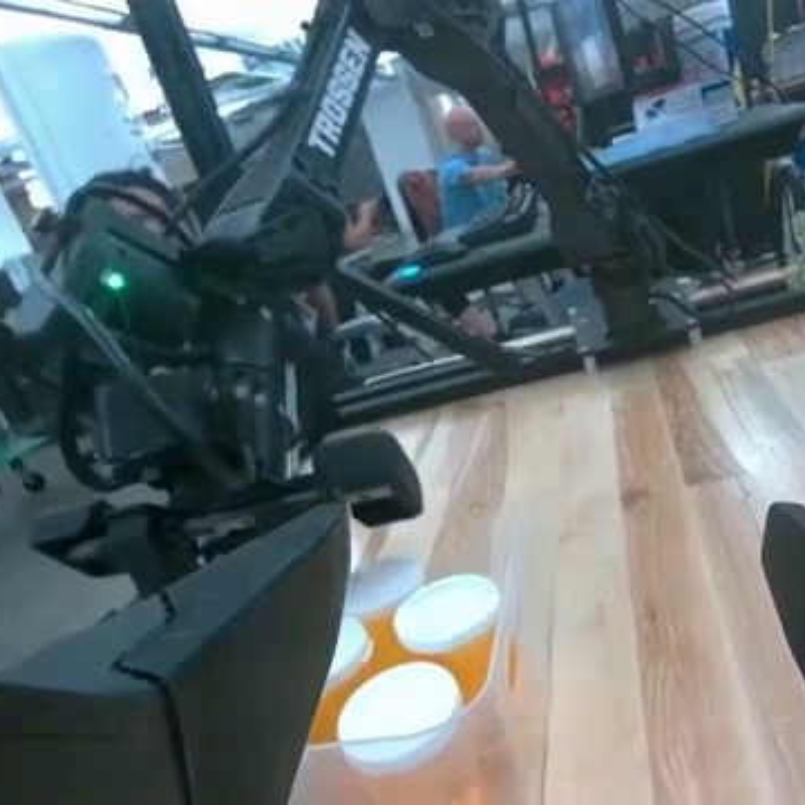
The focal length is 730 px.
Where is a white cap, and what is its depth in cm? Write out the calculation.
Pixel: (405, 705)
Edge pixels: (345, 751), (456, 684)
Span in the image = sqrt((456 - 345)^2 + (751 - 684)^2) = 130 px
Real span ≈ 4.4 cm
Distance from the camera = focal length * real span / span in the image = 730 * 4.4 / 130 = 24.7 cm
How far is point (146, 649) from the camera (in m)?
0.06
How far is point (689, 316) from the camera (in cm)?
73.0
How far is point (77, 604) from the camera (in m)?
2.59
